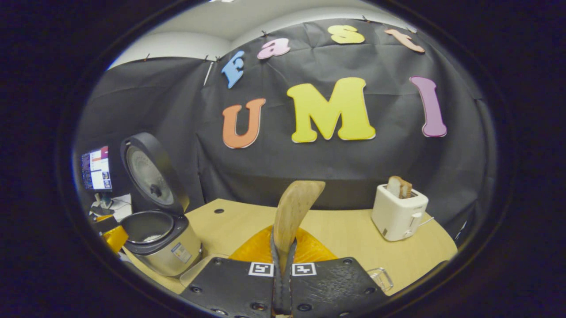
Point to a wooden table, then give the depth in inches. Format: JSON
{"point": [345, 229], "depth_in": 17.3}
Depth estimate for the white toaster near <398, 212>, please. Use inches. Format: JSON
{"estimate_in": 11.4}
